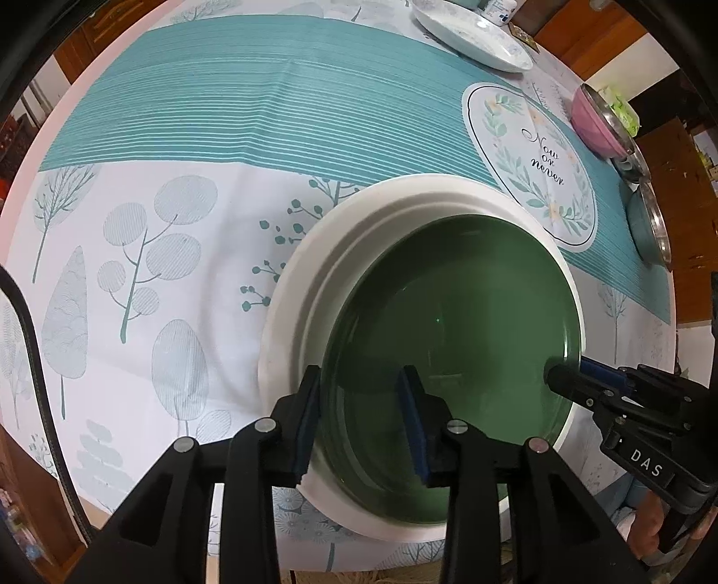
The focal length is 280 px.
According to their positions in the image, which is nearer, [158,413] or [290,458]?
[290,458]

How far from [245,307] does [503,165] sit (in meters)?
0.218

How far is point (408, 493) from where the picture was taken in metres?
0.118

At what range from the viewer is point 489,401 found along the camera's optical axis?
0.462 feet

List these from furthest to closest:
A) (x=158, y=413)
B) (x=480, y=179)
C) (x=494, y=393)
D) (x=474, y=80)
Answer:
(x=474, y=80) → (x=480, y=179) → (x=494, y=393) → (x=158, y=413)

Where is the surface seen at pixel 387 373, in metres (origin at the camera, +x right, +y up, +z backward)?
(0.014, -0.032, -0.126)

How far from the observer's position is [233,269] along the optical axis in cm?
13.2

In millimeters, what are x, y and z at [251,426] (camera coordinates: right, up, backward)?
(-33, -38, -75)

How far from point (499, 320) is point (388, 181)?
9.9cm

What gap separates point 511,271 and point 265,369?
5.57 inches

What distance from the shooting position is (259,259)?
0.136m

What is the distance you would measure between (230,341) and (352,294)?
0.219ft

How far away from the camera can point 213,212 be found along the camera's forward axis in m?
0.133

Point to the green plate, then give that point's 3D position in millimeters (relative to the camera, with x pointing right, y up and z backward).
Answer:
(453, 360), at (51, -29, -137)

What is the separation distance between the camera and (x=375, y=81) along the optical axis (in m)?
0.167

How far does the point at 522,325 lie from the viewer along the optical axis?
0.147 metres

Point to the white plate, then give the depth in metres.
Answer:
(296, 315), 0.118 metres

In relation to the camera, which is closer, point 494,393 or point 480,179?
point 494,393

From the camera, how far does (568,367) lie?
0.449 ft
